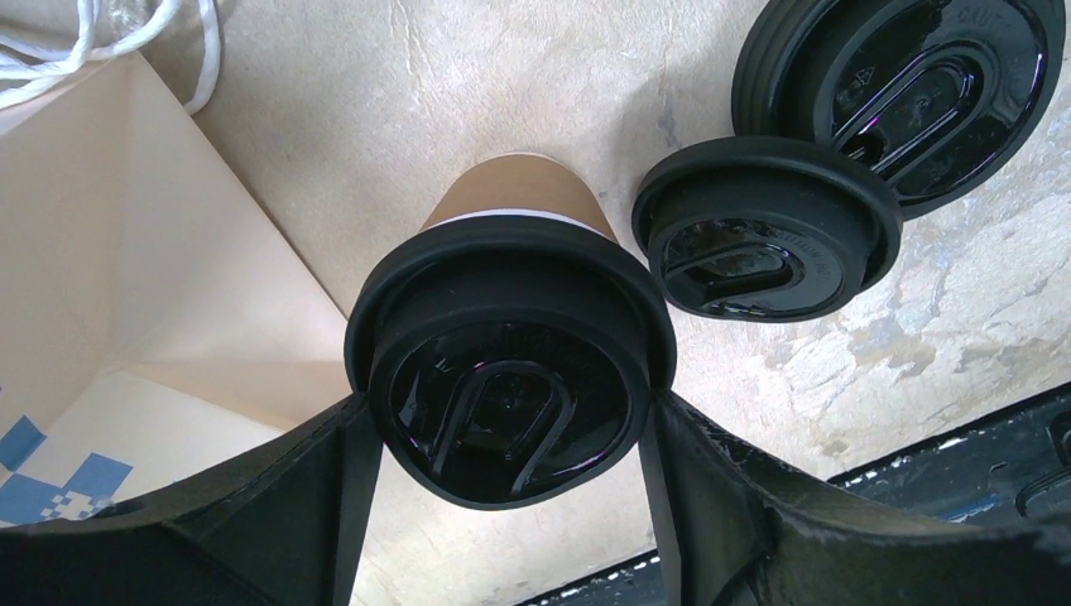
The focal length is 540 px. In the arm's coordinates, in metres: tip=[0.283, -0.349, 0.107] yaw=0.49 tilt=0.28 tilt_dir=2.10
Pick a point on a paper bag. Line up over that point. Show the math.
Paper bag: pixel (172, 325)
Spot straight below the gripper: (515, 399)
Offset right in the picture ≈ -0.125 m
Offset up in the picture ≈ -0.007 m, ignoring height (the point only appears above the landing spot because of the viewpoint)
Picture right, in the arm's axes = (cos(yaw), sin(yaw)) = (cos(0.49), sin(0.49)) = (0.882, 0.471)
Picture up, in the arm's axes = (-sin(yaw), cos(yaw)) = (-0.471, 0.882)
Move = offset right * picture right + offset up * picture up = -0.125 * (0.882, 0.471) + (-0.007) * (-0.471, 0.882) = (-0.107, -0.065) m
New position = tip + move = (0.283, -0.349) + (-0.107, -0.065) = (0.176, -0.414) m
Distance to move = sqrt((-0.107)^2 + (-0.065)^2) = 0.125 m
Lined up before moving (within 0.02 m)? 0.125 >= 0.02, so no
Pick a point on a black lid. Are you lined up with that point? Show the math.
Black lid: pixel (510, 333)
Spot straight below the gripper: (515, 399)
Offset right in the picture ≈ -0.001 m
Offset up in the picture ≈ 0.029 m
Picture right, in the arm's axes = (cos(yaw), sin(yaw)) = (cos(0.49), sin(0.49)) = (0.882, 0.471)
Picture up, in the arm's axes = (-sin(yaw), cos(yaw)) = (-0.471, 0.882)
Move = offset right * picture right + offset up * picture up = -0.001 * (0.882, 0.471) + 0.029 * (-0.471, 0.882) = (-0.015, 0.025) m
New position = tip + move = (0.283, -0.349) + (-0.015, 0.025) = (0.268, -0.324) m
Distance to move = sqrt((-0.015)^2 + 0.025^2) = 0.029 m
Lined up (within 0.02 m)? 0.029 >= 0.02, so no
